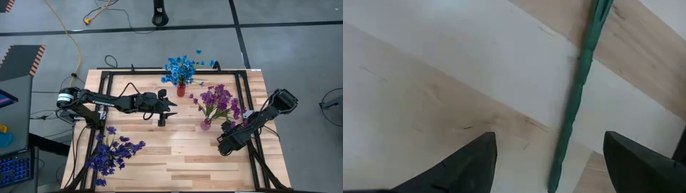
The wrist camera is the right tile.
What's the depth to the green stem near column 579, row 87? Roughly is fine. The green stem near column 579, row 87 is at a depth of 5 in.
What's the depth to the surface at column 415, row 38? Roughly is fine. The surface at column 415, row 38 is at a depth of 4 in.
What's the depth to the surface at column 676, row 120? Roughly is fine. The surface at column 676, row 120 is at a depth of 5 in.
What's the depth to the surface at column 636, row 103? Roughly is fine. The surface at column 636, row 103 is at a depth of 5 in.
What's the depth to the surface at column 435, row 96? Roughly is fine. The surface at column 435, row 96 is at a depth of 4 in.
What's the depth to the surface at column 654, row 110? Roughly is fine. The surface at column 654, row 110 is at a depth of 5 in.
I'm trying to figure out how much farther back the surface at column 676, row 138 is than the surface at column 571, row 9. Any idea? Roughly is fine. The extra depth of the surface at column 676, row 138 over the surface at column 571, row 9 is 1 in.
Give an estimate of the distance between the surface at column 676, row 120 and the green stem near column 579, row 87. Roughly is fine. A straight line from the surface at column 676, row 120 to the green stem near column 579, row 87 would be 3 in long.
